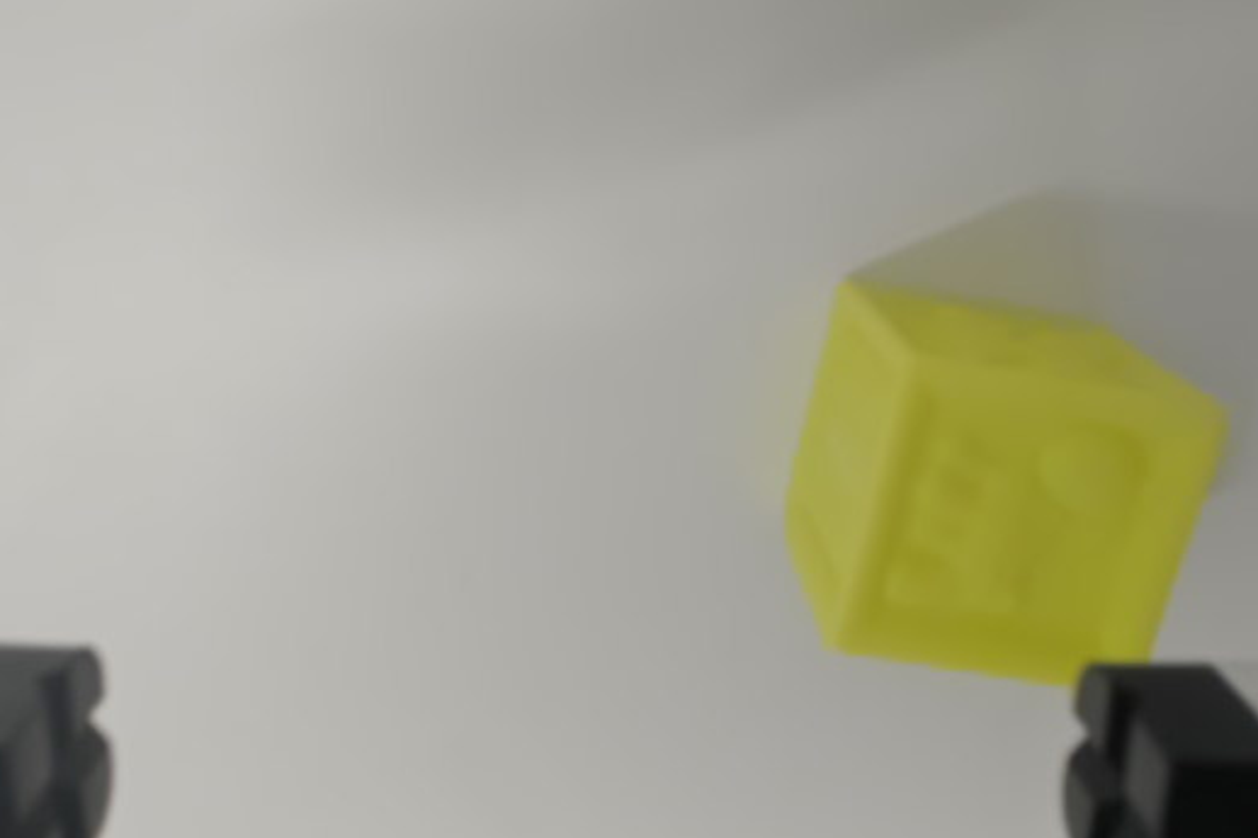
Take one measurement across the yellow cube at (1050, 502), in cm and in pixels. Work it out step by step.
Real size: about 7.4 cm
Opposite edges: (796, 454), (1190, 529)
Apparent size = sqrt((1190 - 796)^2 + (529 - 454)^2) = 401 px
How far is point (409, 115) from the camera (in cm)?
23.9
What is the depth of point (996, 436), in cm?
20.2
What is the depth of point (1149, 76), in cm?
23.8
